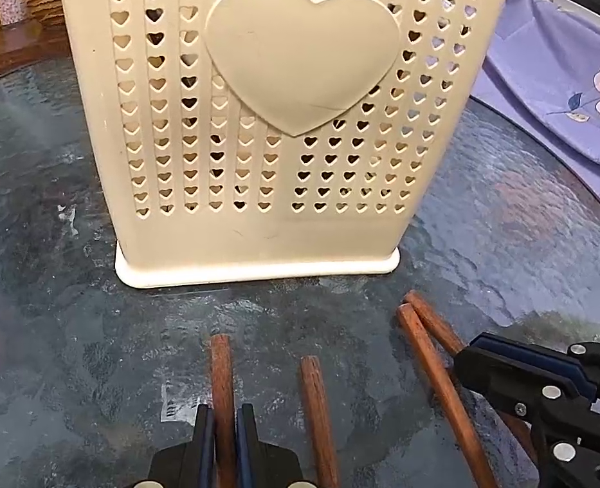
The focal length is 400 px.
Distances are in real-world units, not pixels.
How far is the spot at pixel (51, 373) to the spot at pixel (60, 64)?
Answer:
17 inches.
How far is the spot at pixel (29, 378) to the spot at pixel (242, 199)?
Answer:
4 inches.
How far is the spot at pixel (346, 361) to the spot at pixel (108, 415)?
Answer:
4 inches.
